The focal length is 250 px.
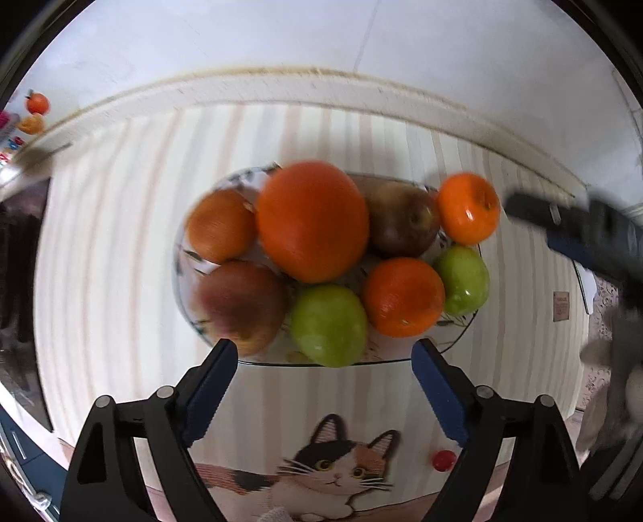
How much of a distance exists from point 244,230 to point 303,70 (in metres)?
0.187

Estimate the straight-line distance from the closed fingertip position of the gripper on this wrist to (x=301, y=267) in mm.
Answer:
45

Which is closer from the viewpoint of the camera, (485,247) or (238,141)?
(238,141)

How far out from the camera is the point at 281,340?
0.618ft

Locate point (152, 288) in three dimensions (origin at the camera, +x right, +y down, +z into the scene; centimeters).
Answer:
(-16.0, 1.5, 19.2)

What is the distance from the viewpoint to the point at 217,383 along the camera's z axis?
0.294ft

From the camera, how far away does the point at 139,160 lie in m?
0.201

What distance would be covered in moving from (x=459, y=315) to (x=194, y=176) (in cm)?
27.9

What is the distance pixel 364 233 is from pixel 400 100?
0.187 m

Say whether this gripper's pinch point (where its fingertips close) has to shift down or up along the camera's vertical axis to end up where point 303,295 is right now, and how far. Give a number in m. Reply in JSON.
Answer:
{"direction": "up", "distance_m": 0.019}

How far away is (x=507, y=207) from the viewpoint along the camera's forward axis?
4.24 inches

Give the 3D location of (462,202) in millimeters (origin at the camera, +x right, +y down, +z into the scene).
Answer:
(109, -54, 165)

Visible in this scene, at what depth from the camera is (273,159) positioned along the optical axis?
221 millimetres

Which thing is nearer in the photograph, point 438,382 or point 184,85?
point 438,382

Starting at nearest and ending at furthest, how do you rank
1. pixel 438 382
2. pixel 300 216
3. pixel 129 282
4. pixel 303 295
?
pixel 438 382 → pixel 300 216 → pixel 303 295 → pixel 129 282

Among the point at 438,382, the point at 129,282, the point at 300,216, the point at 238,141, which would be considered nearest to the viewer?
the point at 438,382

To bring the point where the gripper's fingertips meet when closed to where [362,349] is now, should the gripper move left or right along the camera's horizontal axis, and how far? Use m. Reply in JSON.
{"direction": "right", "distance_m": 0.028}

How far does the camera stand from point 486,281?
173 millimetres

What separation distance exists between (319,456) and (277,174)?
24.8cm

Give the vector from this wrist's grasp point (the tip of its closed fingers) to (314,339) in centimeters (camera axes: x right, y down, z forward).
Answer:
(-0.5, 0.8, 2.3)

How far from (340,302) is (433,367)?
0.253 ft

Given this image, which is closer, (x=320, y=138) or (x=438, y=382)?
(x=438, y=382)

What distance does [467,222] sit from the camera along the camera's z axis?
0.167 m

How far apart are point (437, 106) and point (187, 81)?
0.283m

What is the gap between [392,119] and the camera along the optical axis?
246 millimetres

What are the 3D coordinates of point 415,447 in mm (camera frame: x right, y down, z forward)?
(102, 192, 205)

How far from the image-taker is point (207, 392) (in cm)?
8.0
